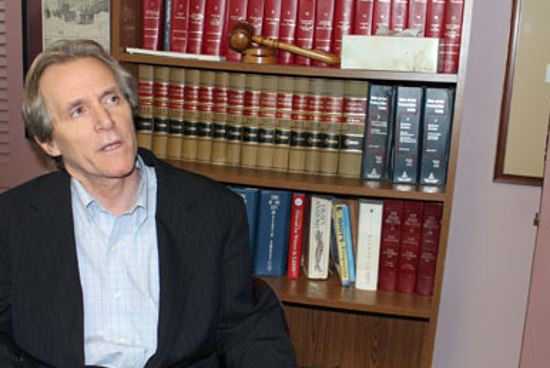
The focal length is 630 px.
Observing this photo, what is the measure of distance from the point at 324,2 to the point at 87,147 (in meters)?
0.89

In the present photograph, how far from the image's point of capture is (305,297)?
6.20 ft

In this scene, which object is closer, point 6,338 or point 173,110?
point 6,338

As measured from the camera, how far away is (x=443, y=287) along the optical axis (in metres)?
2.27

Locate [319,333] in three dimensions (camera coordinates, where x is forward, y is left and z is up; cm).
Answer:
(228, -16, -54)

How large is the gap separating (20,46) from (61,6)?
0.26 meters

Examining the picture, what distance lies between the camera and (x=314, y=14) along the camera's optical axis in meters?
1.90

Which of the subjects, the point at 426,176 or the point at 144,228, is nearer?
the point at 144,228

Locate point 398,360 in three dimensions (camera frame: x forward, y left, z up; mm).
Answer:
(2222, -440, -628)

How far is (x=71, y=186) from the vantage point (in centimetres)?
143

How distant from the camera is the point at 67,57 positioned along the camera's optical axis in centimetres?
139

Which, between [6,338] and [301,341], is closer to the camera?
[6,338]

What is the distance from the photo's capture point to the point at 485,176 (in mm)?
2166

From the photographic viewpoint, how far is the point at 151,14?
6.54 ft

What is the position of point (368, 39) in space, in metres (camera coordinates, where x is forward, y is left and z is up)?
(1.78, -0.26, 0.41)

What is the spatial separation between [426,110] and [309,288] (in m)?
0.65

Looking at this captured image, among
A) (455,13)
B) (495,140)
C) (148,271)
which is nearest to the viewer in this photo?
(148,271)

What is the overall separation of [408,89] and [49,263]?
1.11m

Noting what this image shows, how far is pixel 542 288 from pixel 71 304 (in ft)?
4.31

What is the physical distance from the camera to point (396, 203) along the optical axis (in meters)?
1.93

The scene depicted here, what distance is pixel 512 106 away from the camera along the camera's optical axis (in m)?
2.09

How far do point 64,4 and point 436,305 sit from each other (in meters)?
1.88

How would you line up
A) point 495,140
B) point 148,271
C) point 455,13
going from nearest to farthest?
point 148,271 < point 455,13 < point 495,140
